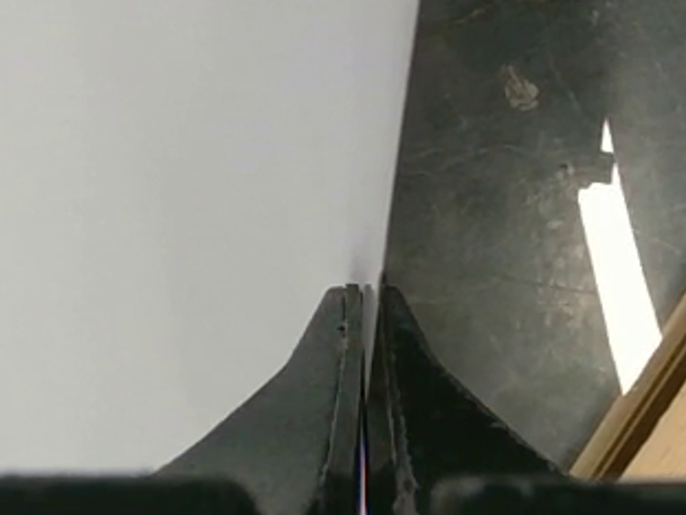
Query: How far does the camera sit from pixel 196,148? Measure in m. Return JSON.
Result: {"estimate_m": 0.212}
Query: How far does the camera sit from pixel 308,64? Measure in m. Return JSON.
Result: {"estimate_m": 0.200}
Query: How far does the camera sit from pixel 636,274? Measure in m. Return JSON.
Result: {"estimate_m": 0.207}
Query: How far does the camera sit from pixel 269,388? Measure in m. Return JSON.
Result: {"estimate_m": 0.101}
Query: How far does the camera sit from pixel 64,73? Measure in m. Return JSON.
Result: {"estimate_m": 0.209}
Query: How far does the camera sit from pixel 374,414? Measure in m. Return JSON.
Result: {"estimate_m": 0.097}
